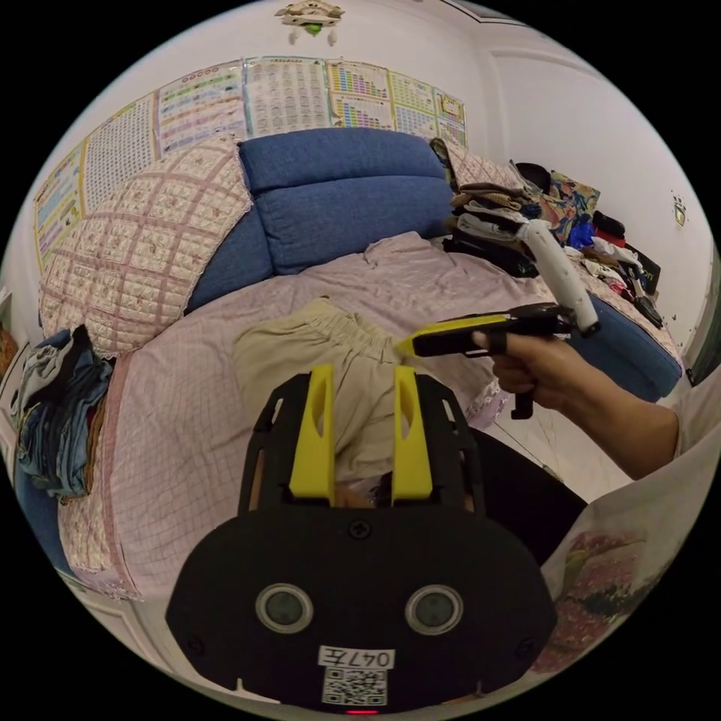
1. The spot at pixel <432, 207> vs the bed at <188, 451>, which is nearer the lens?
bed at <188, 451>
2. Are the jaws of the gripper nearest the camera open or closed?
Open
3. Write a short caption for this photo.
Sorting clothes with hand-held grippers
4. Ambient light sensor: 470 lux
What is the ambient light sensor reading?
470 lux
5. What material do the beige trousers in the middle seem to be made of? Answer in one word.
Fabric
